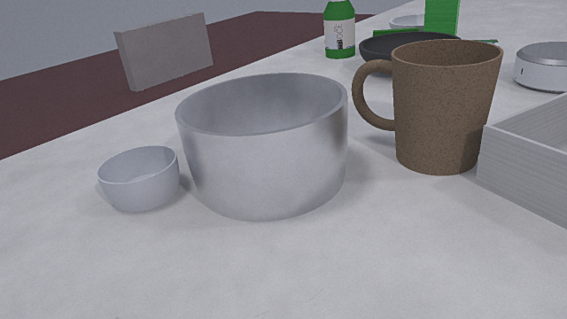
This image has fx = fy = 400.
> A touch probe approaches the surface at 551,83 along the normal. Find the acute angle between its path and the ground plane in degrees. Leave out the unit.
0
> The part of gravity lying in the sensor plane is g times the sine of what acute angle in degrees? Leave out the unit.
61
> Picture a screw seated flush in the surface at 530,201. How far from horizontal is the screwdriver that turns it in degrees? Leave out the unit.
0
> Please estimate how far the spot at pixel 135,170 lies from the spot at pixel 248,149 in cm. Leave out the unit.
14.3
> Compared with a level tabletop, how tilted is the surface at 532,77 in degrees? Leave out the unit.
90
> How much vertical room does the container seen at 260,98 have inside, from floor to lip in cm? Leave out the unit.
6.2
